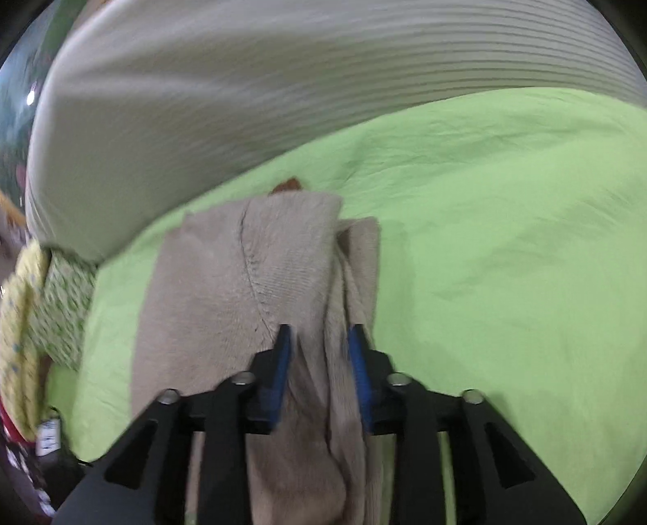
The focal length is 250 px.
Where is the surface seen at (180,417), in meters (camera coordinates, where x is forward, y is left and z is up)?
(0.059, 0.045, -0.049)

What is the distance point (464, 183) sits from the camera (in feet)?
0.630

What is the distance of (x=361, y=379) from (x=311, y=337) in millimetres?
46

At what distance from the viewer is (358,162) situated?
0.766ft

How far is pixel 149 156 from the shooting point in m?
0.235

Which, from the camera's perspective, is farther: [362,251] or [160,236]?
[160,236]

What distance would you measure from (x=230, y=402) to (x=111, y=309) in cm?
49.4

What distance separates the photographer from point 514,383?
114mm

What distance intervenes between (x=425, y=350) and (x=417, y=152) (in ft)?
0.586

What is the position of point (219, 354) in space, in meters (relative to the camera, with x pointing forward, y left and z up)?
(0.151, 0.070, -0.062)

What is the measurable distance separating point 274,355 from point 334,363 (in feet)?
0.130

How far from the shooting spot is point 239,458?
0.150 feet

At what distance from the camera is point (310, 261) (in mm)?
145

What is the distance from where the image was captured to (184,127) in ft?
0.702

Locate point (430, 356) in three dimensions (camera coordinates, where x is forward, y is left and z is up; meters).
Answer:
(0.152, -0.073, -0.064)

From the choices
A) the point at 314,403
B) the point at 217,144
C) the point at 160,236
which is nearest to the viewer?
the point at 314,403

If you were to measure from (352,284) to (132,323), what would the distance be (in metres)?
0.369

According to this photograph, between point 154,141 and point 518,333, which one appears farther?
point 154,141

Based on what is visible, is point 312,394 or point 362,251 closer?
point 312,394

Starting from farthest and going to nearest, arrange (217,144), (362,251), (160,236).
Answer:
(160,236)
(217,144)
(362,251)

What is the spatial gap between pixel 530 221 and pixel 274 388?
0.222 m

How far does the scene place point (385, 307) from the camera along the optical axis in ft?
0.597

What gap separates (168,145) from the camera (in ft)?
0.750
